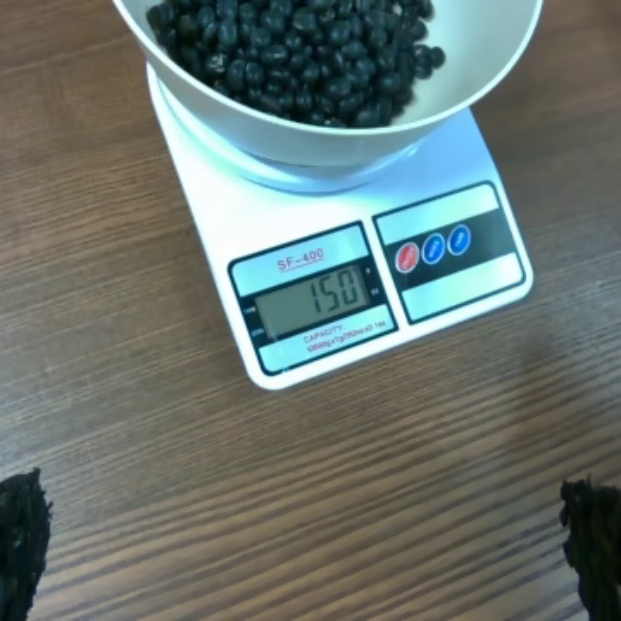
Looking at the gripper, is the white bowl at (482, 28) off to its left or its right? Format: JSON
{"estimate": "right"}
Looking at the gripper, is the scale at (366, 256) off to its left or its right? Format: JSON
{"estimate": "right"}
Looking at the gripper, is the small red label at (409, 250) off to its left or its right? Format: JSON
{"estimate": "right"}
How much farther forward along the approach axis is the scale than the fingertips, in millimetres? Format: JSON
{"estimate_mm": 180}
